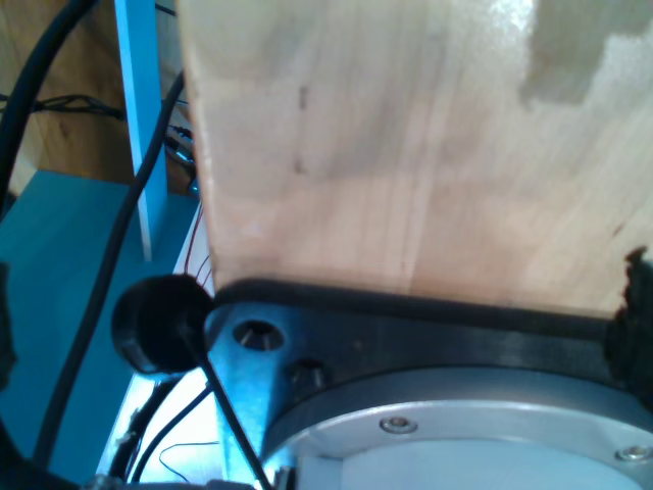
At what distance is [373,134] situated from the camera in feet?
0.35

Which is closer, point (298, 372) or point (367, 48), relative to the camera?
point (367, 48)

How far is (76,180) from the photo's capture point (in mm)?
1491

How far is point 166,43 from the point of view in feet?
3.71

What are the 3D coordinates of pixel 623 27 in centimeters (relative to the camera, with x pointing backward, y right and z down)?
(-9.0, 4.3, -3.2)

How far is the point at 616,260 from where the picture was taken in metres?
0.12

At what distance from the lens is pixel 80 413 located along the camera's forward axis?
1.09 metres

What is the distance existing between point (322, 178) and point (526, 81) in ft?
0.13

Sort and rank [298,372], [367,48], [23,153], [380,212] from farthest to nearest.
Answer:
[23,153] → [298,372] → [380,212] → [367,48]

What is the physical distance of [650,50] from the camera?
0.303 feet

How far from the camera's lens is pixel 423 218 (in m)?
0.12

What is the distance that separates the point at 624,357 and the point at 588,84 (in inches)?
2.46

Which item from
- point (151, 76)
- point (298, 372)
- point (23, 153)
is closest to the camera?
point (298, 372)

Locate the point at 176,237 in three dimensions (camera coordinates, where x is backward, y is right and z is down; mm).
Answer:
(-1387, -330, -26)

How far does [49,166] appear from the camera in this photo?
146.8cm

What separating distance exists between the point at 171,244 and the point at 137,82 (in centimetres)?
40.9

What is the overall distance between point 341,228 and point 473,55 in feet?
0.14

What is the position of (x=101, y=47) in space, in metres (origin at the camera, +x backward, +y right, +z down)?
(-1.175, -0.417, -0.378)

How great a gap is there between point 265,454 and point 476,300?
0.07 meters

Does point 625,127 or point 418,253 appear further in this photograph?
point 418,253

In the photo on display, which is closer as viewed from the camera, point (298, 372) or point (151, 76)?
point (298, 372)

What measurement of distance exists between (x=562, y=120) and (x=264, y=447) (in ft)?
0.35

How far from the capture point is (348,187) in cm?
11.6
